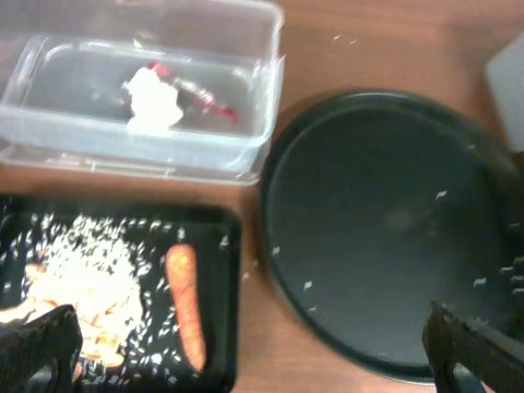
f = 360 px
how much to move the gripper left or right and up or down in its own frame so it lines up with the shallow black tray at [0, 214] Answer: 10.6 in left, 4.2 in down
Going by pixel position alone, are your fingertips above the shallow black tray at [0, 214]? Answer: no
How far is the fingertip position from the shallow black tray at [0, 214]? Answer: approx. 15.1 in
